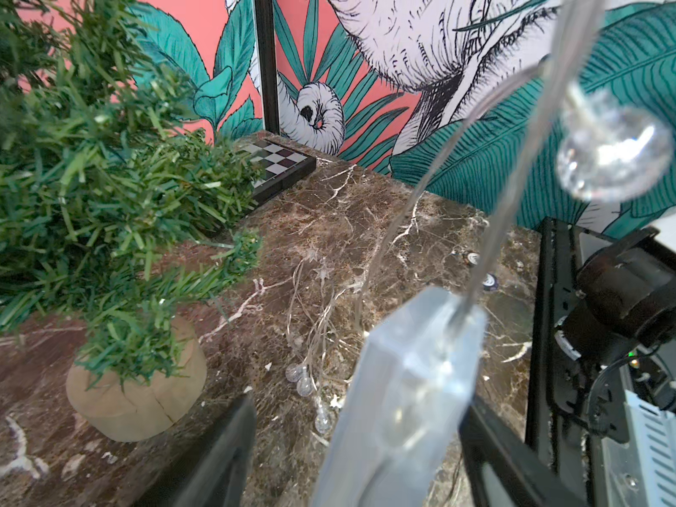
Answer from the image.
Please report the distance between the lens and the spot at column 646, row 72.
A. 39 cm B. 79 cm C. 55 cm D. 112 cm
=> A. 39 cm
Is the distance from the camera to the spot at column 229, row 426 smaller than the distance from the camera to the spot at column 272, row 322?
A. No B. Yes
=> B. Yes
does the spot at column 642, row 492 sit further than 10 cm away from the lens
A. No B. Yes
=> B. Yes
